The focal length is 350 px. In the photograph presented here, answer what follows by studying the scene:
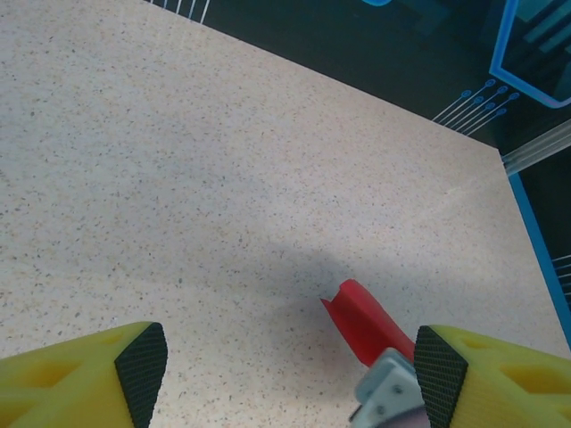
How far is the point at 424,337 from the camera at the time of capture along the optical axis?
87 mm

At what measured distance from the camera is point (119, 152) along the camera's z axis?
388mm

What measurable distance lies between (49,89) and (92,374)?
42.4 centimetres

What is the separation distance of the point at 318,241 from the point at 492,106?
1.726ft

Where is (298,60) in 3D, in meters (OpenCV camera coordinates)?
(0.023, -0.270, 0.609)

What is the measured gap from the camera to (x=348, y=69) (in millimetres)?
627

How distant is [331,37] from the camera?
57.1 cm

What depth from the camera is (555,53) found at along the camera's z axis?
606mm

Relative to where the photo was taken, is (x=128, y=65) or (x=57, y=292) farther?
(x=128, y=65)

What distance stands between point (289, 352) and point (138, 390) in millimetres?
326

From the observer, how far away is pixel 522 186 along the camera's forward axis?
2.750 feet

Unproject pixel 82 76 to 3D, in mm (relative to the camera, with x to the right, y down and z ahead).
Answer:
(-239, -162, 406)

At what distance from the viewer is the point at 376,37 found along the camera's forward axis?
57.2 cm

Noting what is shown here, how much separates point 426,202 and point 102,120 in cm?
51.6

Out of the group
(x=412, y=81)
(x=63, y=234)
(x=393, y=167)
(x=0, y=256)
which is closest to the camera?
(x=0, y=256)

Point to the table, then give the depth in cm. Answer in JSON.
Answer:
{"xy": [134, 178], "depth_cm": 38.3}

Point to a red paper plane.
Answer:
(361, 321)

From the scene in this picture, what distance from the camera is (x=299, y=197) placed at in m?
0.481

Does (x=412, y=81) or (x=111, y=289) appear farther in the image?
(x=412, y=81)
